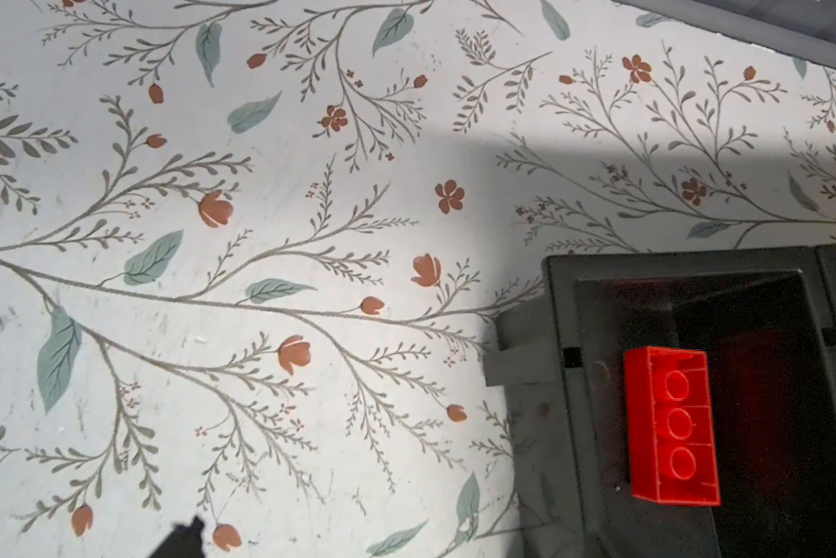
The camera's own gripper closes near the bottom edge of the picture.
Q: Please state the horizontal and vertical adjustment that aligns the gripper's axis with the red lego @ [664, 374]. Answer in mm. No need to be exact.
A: It's 128 millimetres to the right and 78 millimetres down.
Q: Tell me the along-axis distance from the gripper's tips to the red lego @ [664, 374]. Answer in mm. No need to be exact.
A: It's 139 millimetres.
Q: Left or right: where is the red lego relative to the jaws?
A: From what I can see, right.
